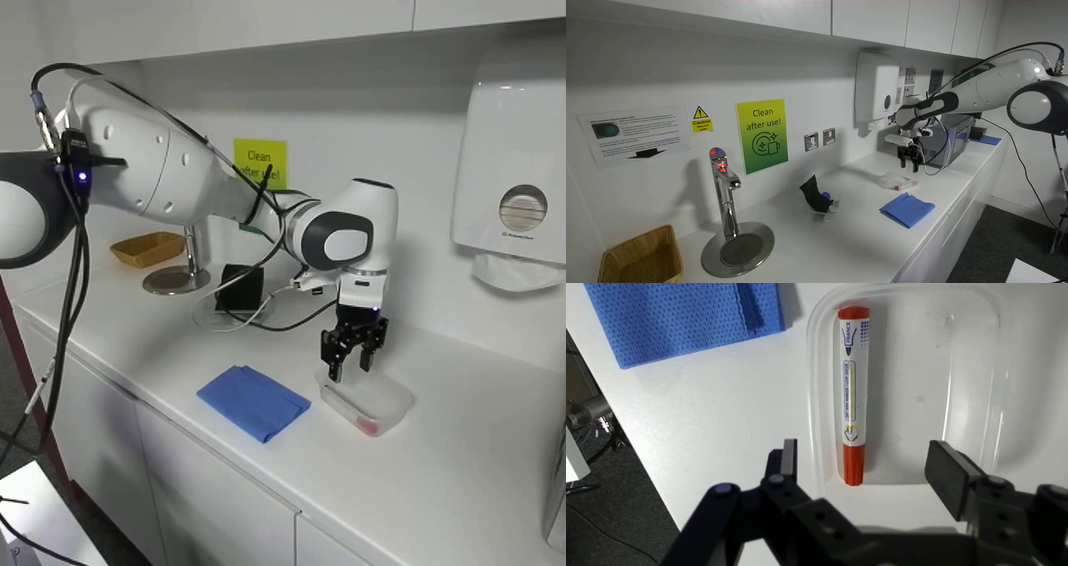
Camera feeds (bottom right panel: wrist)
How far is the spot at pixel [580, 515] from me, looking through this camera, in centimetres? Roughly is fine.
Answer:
139cm
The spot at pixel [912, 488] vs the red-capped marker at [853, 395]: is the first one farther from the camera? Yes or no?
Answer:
yes
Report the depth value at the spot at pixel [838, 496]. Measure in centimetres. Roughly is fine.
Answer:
30cm
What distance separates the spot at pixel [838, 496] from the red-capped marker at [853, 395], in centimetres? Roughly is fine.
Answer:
10cm
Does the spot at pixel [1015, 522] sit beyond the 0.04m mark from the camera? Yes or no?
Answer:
yes
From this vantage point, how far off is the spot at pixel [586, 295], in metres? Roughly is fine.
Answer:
0.25m
